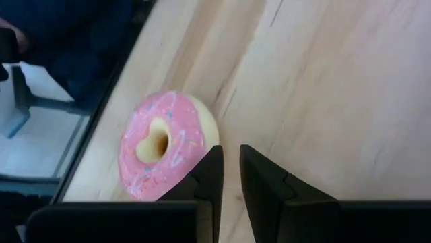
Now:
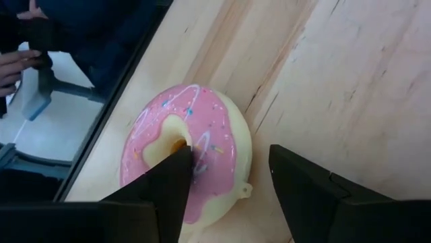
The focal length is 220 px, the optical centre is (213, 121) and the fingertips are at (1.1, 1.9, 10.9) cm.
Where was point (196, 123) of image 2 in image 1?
[175, 124]
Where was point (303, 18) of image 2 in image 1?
[252, 30]
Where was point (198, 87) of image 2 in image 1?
[174, 94]
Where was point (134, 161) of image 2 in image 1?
[129, 157]
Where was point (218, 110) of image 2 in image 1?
[190, 113]
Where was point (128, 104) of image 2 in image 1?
[115, 109]
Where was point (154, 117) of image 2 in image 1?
[142, 119]
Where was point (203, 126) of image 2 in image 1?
[179, 126]
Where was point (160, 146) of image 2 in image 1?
[149, 142]
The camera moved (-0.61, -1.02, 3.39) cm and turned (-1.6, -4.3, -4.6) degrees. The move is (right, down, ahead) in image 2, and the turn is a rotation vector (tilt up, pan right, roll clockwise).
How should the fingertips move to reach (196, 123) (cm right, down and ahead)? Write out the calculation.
Match in image 1: (175, 124)
Lens distortion: too large to triangulate
Estimated depth ≈ 10.9 cm
Right of the camera = (x - centre x) · depth / focal length = (196 - 213) · 10.9 / 220 = -0.8 cm
Down from the camera = (y - centre y) · depth / focal length = (123 - 121) · 10.9 / 220 = 0.1 cm
Offset = (right, down, depth) - fingertips = (-0.8, 0.1, 10.9) - (1.1, 1.9, 10.9) = (-1.9, -1.8, 0.0) cm
If I closed now, would that point be between the fingertips? maybe
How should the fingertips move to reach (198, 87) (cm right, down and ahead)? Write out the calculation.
Match in image 1: (174, 94)
Lens distortion: small
Without the rotation = (174, 94) rotated by (1.6, 4.3, 4.6) degrees = (193, 86)
Parallax in x = 193 - 198 = -5 px, too small to triangulate
Estimated depth ≈ 11.6 cm
Right of the camera = (x - centre x) · depth / focal length = (198 - 213) · 11.6 / 220 = -0.8 cm
Down from the camera = (y - centre y) · depth / focal length = (87 - 121) · 11.6 / 220 = -1.8 cm
Offset = (right, down, depth) - fingertips = (-0.8, -1.8, 11.6) - (1.1, 1.9, 10.9) = (-1.9, -3.7, 0.7) cm
If I closed now, would that point be between the fingertips? no
